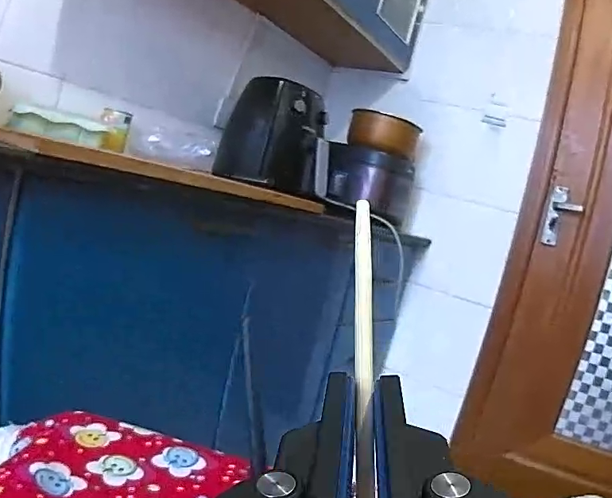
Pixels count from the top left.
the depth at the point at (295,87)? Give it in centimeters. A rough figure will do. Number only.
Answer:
116
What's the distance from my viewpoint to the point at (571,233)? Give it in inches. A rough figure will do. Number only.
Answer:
51
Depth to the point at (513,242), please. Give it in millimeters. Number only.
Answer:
1376
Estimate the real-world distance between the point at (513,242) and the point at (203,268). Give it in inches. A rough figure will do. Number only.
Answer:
39
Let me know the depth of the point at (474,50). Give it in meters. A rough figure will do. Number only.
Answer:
1.47
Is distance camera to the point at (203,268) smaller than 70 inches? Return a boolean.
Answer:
True
